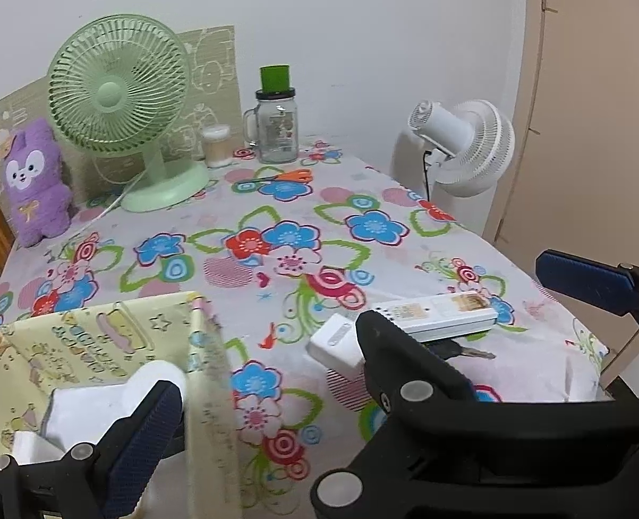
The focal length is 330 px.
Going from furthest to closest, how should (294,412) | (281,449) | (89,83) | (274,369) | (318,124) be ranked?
(318,124) → (89,83) → (274,369) → (294,412) → (281,449)

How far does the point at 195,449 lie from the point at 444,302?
25.1 cm

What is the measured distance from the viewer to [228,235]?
42.0 centimetres

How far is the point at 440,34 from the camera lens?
0.74m

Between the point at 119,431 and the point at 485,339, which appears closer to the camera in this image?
the point at 119,431

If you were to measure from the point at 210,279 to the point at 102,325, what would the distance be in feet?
0.54

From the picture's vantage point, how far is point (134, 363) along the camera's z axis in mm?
214

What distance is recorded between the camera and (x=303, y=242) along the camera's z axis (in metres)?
0.40

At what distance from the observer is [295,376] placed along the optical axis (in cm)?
25.9

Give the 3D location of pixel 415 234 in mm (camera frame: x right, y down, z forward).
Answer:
(127, -35, 419)

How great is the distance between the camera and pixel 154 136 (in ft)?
1.34

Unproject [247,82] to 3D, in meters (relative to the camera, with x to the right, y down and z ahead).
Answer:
(-0.146, -0.379, 0.609)

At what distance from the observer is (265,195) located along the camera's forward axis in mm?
502

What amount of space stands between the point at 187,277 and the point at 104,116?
0.831 feet

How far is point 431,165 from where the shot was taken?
31.40 inches

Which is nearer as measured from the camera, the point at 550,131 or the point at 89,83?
the point at 89,83

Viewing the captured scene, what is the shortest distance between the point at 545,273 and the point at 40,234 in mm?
684

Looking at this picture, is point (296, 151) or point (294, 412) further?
point (296, 151)

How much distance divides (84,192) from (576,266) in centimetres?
74.3

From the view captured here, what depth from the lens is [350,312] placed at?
31.4 centimetres

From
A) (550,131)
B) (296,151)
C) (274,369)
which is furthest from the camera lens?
(550,131)

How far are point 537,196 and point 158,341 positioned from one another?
1.35 m

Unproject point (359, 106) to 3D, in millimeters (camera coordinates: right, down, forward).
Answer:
(105, -397, 777)
